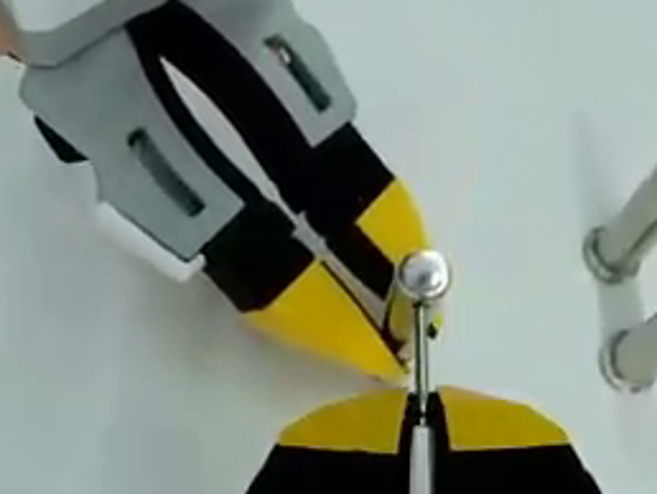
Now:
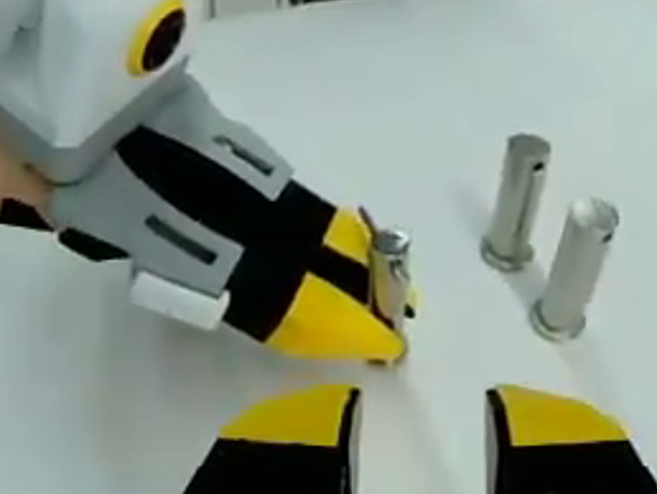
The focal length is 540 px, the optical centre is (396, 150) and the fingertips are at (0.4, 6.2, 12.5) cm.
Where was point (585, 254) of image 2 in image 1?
out of view
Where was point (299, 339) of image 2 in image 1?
[291, 328]
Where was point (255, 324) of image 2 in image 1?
[243, 296]
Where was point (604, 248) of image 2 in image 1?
out of view
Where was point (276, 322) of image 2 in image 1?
[266, 300]
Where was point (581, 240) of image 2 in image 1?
out of view
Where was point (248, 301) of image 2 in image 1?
[234, 271]
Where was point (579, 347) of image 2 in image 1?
[637, 404]
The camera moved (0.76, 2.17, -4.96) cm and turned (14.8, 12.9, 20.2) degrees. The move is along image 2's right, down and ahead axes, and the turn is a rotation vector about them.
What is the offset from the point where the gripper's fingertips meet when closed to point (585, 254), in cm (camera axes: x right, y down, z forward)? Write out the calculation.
Same point in image 1: out of view, so can't triangulate
Estimated depth ~ 18.9 cm
Right of the camera ~ 7.0 cm
Down from the camera ~ 3.9 cm
From the fingertips = (right, down, depth) - fingertips = (7.0, 3.9, 18.9) - (0.4, 6.2, 12.5) = (6.6, -2.3, 6.4) cm
Between the fingers? no
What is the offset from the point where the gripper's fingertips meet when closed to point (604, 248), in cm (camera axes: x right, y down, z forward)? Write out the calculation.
Same point in image 1: out of view, so can't triangulate
Estimated depth ~ 18.7 cm
Right of the camera ~ 7.7 cm
Down from the camera ~ 3.6 cm
From the fingertips = (right, down, depth) - fingertips = (7.7, 3.6, 18.7) - (0.4, 6.2, 12.5) = (7.3, -2.6, 6.2) cm
Between the fingers? no
